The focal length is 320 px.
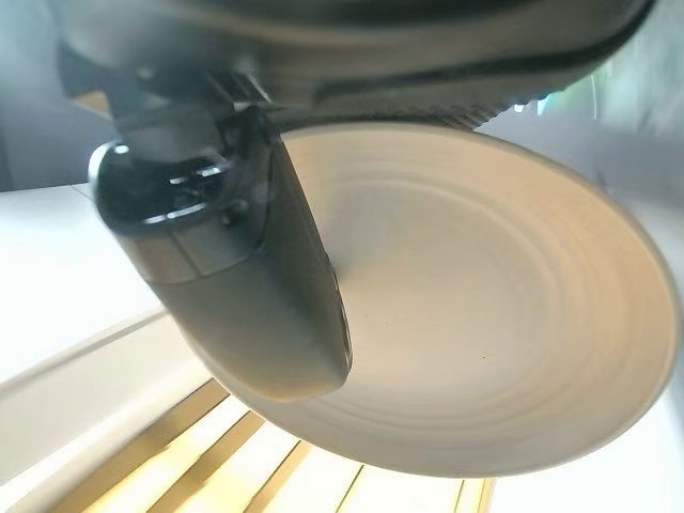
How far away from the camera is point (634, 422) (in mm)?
117

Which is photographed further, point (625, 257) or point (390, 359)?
point (390, 359)

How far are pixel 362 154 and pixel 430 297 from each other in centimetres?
7.0

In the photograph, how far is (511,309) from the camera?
5.34 inches

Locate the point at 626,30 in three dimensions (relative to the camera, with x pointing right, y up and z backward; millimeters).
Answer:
(47, 39, -52)

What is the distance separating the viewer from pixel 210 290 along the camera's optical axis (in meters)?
0.064

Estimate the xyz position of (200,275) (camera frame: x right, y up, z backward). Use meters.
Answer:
(-0.026, -0.001, -0.061)

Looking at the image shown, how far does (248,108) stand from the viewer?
5.5cm

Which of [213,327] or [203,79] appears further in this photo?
[213,327]

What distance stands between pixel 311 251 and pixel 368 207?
0.056 meters

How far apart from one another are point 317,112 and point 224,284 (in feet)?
0.139

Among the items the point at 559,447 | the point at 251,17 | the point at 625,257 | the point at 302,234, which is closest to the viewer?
the point at 251,17

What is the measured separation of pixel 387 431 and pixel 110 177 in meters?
0.182

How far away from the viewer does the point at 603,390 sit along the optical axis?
0.405ft

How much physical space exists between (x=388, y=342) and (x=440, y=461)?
0.237ft

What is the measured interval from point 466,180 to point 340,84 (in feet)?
0.197

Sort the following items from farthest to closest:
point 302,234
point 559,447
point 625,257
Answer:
1. point 559,447
2. point 625,257
3. point 302,234

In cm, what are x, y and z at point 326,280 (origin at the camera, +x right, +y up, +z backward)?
(-0.4, -0.3, -8.1)

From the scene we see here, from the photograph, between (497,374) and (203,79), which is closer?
(203,79)

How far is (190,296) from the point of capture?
0.065 m

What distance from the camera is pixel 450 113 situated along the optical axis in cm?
7.4

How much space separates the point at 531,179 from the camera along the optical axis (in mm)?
91

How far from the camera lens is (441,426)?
0.173m
